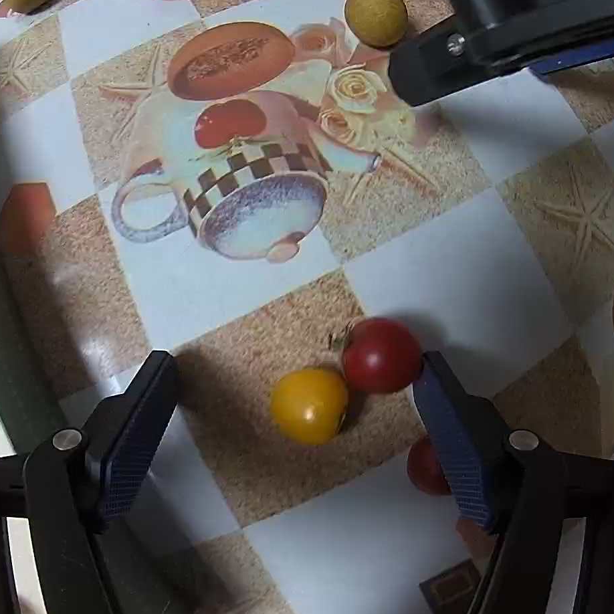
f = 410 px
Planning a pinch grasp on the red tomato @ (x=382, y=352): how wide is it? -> Roughly 2.2 centimetres.
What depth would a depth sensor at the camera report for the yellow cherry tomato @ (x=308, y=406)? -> I'd say 10.4 centimetres.
